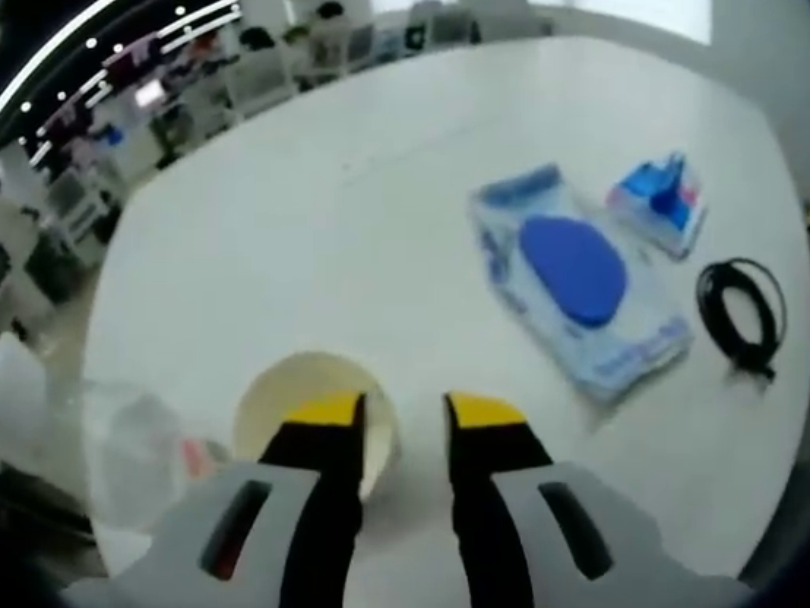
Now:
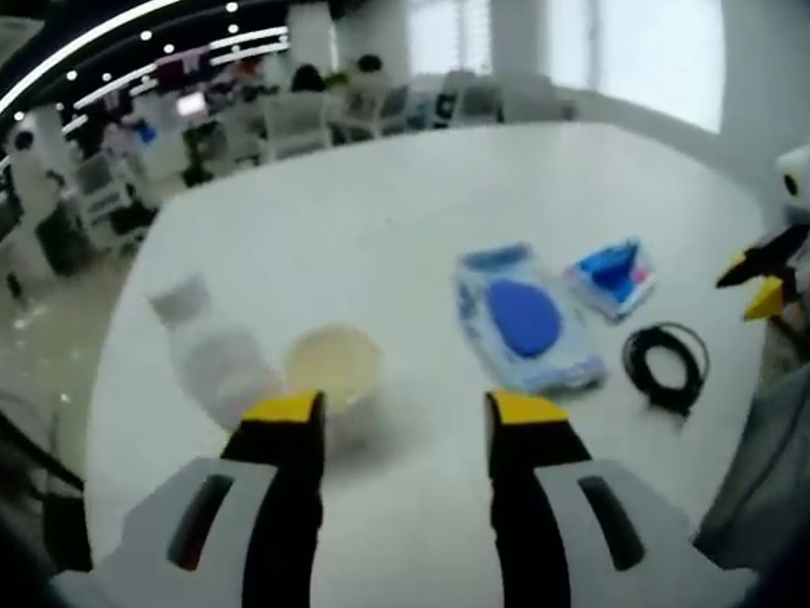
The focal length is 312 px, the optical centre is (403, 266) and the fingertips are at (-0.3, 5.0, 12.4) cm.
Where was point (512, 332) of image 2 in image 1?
[566, 293]
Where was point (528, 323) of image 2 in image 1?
[587, 277]
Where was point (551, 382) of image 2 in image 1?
[636, 364]
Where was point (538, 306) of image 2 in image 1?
[594, 249]
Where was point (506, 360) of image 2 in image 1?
[570, 338]
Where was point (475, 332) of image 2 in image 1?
[517, 301]
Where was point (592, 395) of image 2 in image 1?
[678, 369]
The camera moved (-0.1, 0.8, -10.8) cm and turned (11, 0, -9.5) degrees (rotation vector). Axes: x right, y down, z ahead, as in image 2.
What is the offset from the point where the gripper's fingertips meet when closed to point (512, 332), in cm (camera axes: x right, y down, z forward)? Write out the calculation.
Same point in image 1: (566, 293)
Lens distortion: large, but it mostly cancels out here
Corrected for the turn = (566, 293) rotated by (-11, 0, 9.5) degrees = (561, 383)
Disparity in y = 383 - 332 = 51 px
Pixels from centre = 383 - 266 = 117 px
Depth = (focal length * move down - pixels from centre * move ahead) / disparity = (312 * 0.8 - 117 * (-10.8)) / 51 = (249.6 - (-1263.6)) / 51 = 1513.2 / 51 = 29.7 cm
Right of the camera ≈ 11.0 cm
Down from the camera ≈ 6.7 cm
From the fingertips = (right, down, depth) - fingertips = (11.0, 6.7, 29.7) - (-0.3, 5.0, 12.4) = (11.3, 1.7, 17.3) cm
Between the fingers? no
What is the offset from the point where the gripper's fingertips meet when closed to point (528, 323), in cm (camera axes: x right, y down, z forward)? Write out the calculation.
Same point in image 1: (587, 277)
Lens distortion: too large to triangulate
Depth by eye ≈ 30.2 cm
Right of the camera ≈ 13.0 cm
Down from the camera ≈ 6.0 cm
From the fingertips = (right, down, depth) - fingertips = (13.0, 6.0, 30.2) - (-0.3, 5.0, 12.4) = (13.3, 1.0, 17.8) cm
Between the fingers? no
